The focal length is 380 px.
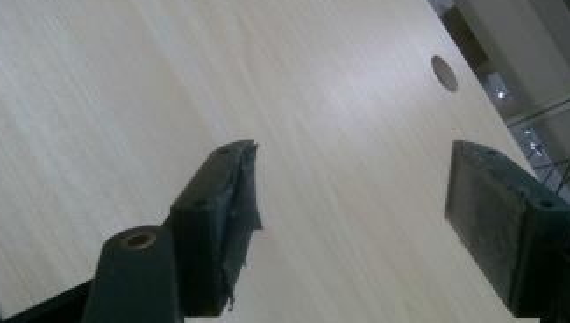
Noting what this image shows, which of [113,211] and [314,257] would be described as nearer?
[113,211]

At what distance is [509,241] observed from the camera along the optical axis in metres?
0.074

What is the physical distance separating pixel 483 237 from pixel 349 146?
210 mm

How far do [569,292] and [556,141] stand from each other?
1395 mm

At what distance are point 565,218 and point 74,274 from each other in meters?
0.170

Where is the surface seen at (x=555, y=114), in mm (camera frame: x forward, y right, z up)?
(1147, 869, 149)

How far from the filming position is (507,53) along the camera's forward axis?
1249 mm

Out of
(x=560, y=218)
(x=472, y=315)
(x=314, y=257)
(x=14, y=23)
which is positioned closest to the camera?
(x=560, y=218)

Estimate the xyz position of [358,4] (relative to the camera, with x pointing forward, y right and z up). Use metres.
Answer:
(0.381, 0.076, 0.162)

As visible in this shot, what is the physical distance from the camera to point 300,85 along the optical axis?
0.934 ft

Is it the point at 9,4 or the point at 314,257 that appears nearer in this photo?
the point at 9,4

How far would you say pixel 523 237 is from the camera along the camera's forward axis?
0.231 feet

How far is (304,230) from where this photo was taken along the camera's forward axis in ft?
0.782

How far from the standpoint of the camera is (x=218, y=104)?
233mm

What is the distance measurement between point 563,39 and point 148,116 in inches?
52.78

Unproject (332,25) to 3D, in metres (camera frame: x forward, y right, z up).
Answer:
(0.339, 0.043, 0.124)

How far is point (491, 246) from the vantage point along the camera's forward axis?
0.269 feet

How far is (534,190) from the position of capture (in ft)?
0.237

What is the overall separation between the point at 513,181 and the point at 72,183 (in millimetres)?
170

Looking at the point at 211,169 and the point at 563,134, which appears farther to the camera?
the point at 563,134

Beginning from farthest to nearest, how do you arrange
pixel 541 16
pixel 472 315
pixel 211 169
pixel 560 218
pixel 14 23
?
1. pixel 541 16
2. pixel 472 315
3. pixel 14 23
4. pixel 211 169
5. pixel 560 218

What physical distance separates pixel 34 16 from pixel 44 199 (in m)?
0.090

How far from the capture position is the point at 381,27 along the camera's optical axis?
0.393m
